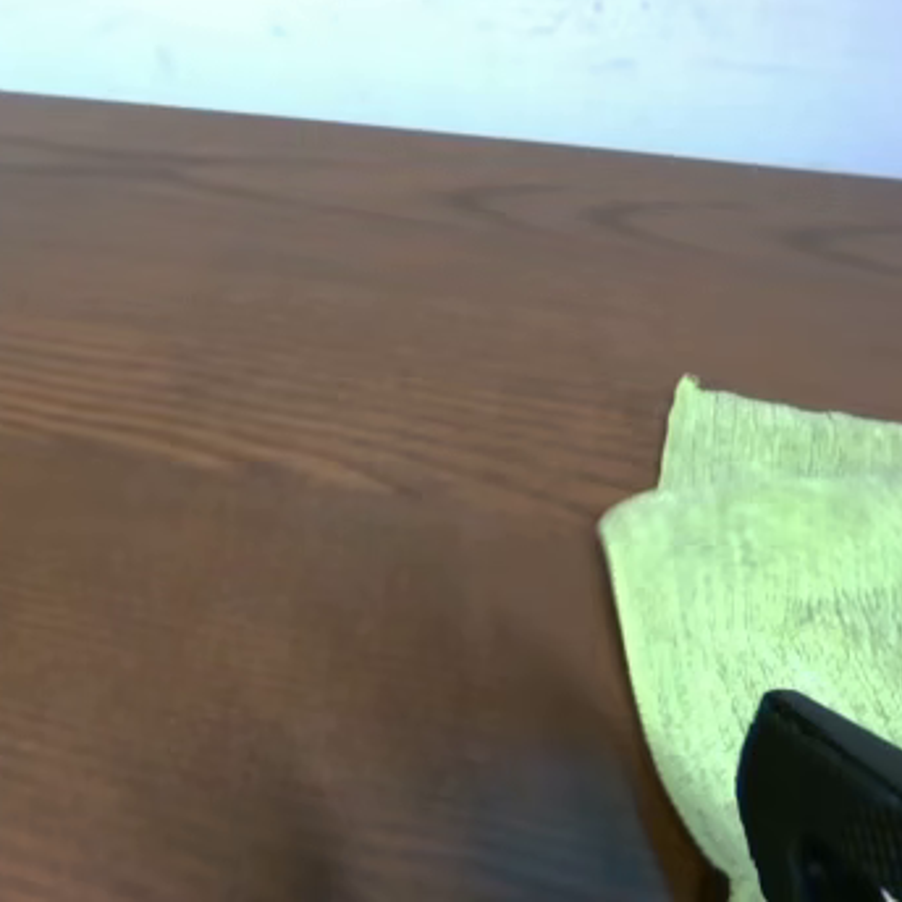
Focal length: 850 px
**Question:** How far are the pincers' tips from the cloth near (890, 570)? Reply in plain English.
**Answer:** The gap between the jaw tips and the cloth near (890, 570) is about 27.8 centimeters.

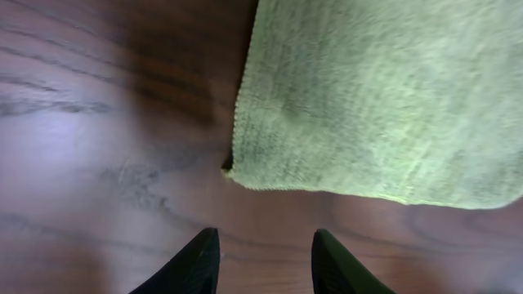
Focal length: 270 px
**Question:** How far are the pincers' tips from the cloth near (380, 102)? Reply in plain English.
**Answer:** The gap between the jaw tips and the cloth near (380, 102) is about 11.0 centimeters.

